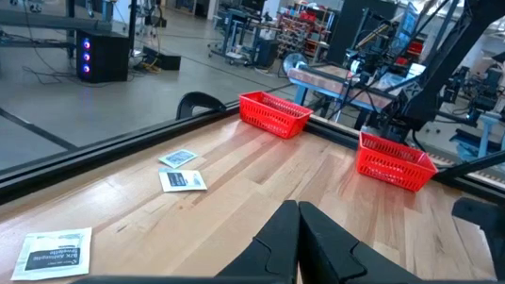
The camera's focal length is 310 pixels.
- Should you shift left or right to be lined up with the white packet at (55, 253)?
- Left
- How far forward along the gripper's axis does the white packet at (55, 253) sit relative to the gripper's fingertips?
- 5.1 inches
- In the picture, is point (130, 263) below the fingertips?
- Yes
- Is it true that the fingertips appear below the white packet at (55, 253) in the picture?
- No
